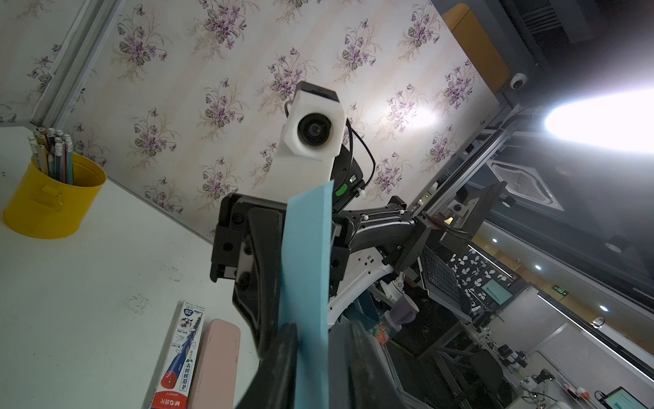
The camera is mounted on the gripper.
Input: in my own camera frame should I move up or down so I'm pointing straight at the pink case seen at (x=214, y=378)
Output: Down
Input: Can you see if the pink case is left of the fingertips? Answer yes or no.
Output: Yes
Input: How far should the end effector advance along its axis to be level with the pink case?
Output: 16.2 centimetres
